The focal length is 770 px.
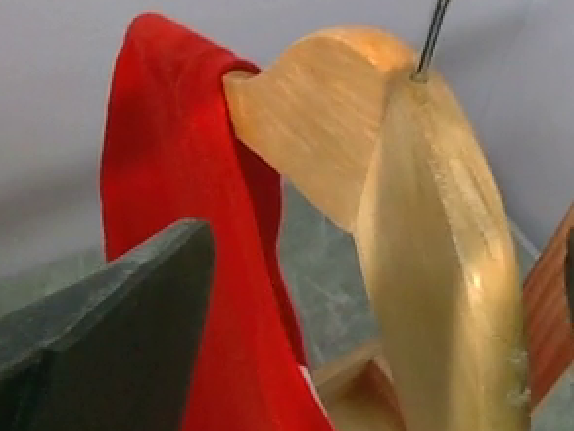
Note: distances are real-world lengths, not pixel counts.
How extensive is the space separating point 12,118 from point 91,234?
16.1cm

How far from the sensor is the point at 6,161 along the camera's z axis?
1.969 ft

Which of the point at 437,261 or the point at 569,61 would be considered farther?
the point at 569,61

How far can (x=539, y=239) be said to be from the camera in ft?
2.723

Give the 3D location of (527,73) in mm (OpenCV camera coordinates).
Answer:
(250, -147, 765)

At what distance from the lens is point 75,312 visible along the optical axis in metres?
0.101

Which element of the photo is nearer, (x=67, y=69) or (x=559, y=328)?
(x=559, y=328)

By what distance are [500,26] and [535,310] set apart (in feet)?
1.393

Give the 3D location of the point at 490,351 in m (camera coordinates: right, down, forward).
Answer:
(0.031, 0.020, 0.114)

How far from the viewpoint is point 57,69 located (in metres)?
0.557

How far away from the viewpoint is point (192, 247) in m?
0.144

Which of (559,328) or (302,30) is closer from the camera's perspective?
(559,328)

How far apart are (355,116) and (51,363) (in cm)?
7.6

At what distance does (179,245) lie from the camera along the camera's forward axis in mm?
138

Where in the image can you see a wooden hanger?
[437,241]

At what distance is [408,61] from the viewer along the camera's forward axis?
0.438 feet

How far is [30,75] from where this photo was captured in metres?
0.550

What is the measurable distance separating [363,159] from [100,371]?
6.6 centimetres
